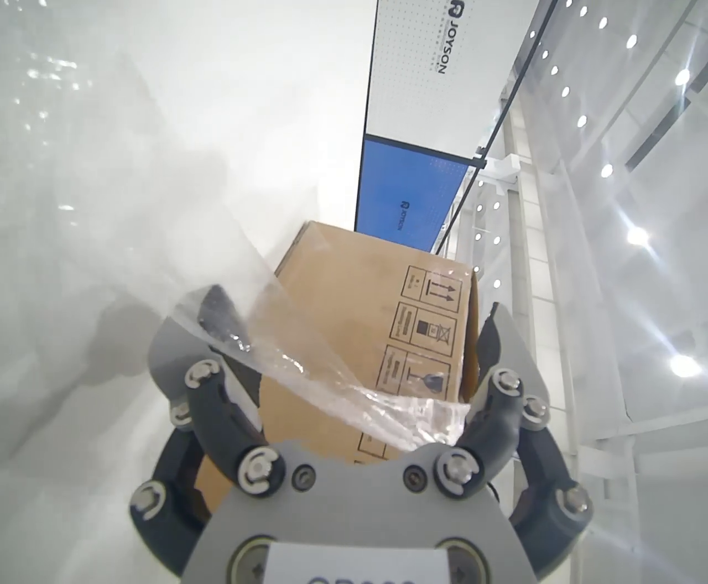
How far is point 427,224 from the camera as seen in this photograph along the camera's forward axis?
283.0 centimetres

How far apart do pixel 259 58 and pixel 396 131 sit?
2.40 meters

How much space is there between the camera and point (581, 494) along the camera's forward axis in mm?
62

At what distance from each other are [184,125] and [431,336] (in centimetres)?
18.7

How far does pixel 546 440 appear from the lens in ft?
0.24

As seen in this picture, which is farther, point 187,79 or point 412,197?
point 412,197

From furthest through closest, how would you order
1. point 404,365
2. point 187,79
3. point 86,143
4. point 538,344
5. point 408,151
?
point 538,344 → point 408,151 → point 404,365 → point 187,79 → point 86,143

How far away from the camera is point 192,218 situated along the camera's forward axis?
111mm

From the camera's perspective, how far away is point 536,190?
6918 mm

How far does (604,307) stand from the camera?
578.2 centimetres

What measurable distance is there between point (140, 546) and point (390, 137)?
2.58 metres

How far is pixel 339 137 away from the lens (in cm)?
27.8

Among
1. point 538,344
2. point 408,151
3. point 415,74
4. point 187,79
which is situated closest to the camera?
point 187,79

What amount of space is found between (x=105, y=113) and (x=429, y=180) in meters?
2.65

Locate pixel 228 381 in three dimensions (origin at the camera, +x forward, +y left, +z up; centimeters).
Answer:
(8.0, 4.1, -2.8)

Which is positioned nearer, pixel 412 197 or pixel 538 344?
pixel 412 197

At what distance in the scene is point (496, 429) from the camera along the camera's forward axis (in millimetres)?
70

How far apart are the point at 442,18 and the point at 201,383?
232.4 cm

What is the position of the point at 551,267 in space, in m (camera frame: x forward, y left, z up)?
(6.736, -4.934, 0.650)

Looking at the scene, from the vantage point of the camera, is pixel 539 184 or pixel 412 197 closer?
pixel 412 197

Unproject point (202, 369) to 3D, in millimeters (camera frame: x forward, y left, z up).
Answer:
(77, 47, -23)

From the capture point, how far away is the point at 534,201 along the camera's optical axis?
270.43 inches

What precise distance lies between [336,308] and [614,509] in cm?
721.1
